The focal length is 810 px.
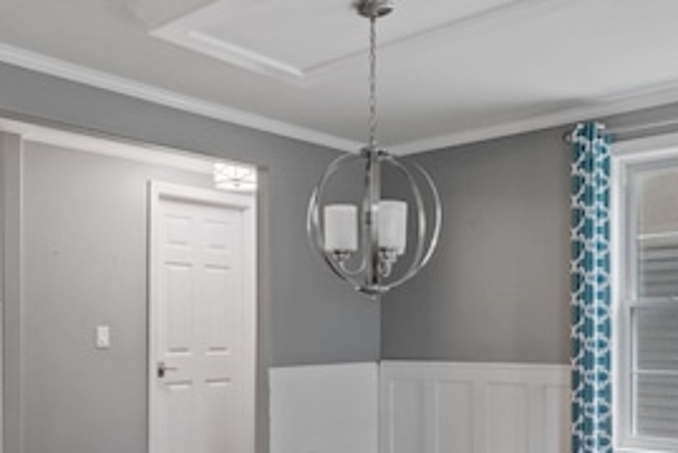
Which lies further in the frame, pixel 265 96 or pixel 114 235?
pixel 114 235

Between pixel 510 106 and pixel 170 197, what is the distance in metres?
2.52

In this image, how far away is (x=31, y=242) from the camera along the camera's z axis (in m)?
4.98

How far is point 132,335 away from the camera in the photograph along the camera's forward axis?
5419mm

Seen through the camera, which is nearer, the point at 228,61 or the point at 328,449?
the point at 228,61

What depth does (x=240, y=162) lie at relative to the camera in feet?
15.4

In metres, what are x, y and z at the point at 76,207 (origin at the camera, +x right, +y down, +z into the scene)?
(-1.64, -0.10, 5.22)

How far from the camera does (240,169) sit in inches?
222

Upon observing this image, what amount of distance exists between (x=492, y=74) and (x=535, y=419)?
1957 millimetres

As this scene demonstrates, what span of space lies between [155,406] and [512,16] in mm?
3616

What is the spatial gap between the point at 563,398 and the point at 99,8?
10.0 feet

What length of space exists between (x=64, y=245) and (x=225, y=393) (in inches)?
68.0

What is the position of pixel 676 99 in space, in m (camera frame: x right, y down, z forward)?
(1.69, -0.62, 4.15)

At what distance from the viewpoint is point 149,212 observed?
220 inches

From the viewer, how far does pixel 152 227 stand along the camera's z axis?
559cm

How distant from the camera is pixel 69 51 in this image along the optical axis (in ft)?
12.1

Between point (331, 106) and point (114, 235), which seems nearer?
point (331, 106)

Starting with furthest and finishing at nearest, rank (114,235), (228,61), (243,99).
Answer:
(114,235)
(243,99)
(228,61)

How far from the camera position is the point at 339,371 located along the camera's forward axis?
5117 mm

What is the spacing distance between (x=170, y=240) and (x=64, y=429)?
152 cm

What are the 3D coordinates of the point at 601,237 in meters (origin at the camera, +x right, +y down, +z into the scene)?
(1.37, 0.07, 4.25)

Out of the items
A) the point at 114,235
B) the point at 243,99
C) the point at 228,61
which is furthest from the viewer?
the point at 114,235

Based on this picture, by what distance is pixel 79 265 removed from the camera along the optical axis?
5195mm
